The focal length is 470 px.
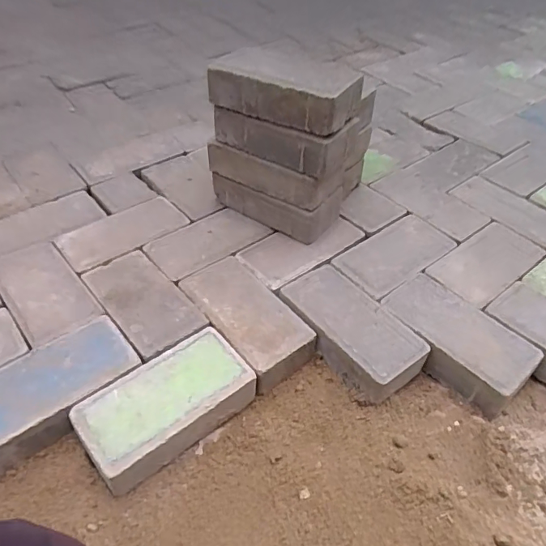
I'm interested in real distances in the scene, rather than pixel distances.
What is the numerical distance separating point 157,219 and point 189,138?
0.895ft

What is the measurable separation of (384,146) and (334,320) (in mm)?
491

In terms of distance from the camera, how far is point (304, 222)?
2.516ft

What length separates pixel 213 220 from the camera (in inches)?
33.04

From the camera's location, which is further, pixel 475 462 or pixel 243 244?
pixel 243 244

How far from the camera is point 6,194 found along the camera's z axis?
0.914m

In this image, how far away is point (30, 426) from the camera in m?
0.547

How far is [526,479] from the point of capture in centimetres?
57.8

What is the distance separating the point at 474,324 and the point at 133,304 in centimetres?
49.1

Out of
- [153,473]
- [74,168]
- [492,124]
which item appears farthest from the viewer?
[492,124]

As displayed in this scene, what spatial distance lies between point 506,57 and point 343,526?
138.0cm

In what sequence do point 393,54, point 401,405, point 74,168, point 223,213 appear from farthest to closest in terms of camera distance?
point 393,54, point 74,168, point 223,213, point 401,405

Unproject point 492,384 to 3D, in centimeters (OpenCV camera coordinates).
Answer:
(28.4, 14.4, 61.0)

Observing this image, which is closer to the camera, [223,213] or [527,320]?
[527,320]

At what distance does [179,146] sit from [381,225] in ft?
1.586

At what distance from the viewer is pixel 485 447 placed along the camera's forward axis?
59.6cm

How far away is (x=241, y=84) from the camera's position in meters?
0.691

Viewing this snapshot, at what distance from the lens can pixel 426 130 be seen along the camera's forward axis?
1069mm

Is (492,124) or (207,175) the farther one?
(492,124)

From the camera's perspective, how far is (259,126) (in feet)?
2.274

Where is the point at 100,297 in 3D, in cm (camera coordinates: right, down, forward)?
(-25.9, 3.7, 70.6)

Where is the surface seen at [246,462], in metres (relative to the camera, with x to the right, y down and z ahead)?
(-0.033, 0.236, 0.587)

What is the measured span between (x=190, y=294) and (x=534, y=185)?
27.71 inches
